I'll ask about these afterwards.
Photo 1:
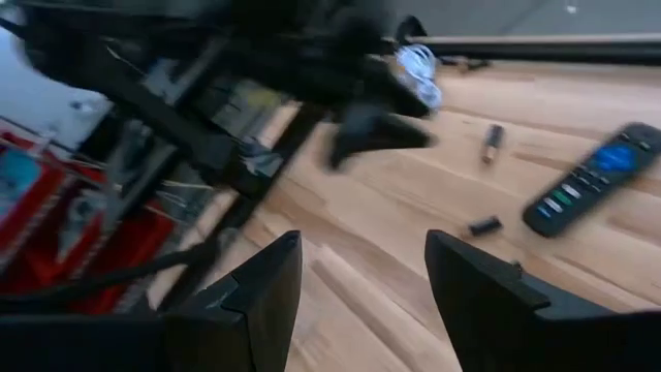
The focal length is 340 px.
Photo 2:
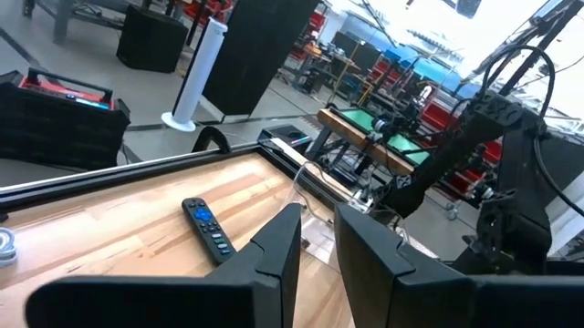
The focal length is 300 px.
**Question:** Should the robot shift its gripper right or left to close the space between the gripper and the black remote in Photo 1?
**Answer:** right

